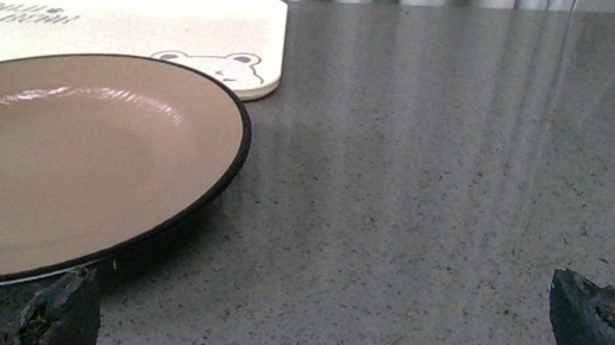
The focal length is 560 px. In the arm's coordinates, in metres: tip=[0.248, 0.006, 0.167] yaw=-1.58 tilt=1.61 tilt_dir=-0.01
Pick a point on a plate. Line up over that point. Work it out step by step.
Plate: pixel (17, 161)
Where the gripper would land: below the image
Gap right in the image ≈ -0.158 m
Gap up in the image ≈ 0.210 m
Image right, in the arm's axes = (cos(yaw), sin(yaw)) = (cos(-1.58), sin(-1.58)) = (-0.009, -1.000)
Image up, in the arm's axes = (-sin(yaw), cos(yaw)) = (1.000, -0.009)
Move = gap right * image right + gap up * image up = -0.158 * (-0.009, -1.000) + 0.210 * (1.000, -0.009) = (0.211, 0.156) m
Goal = tip + move = (0.248, 0.006) + (0.211, 0.156) = (0.459, 0.162) m
Distance to move = sqrt(0.211^2 + 0.156^2) = 0.262 m
Lined up already (within 0.02 m)? 0.262 >= 0.02, so no
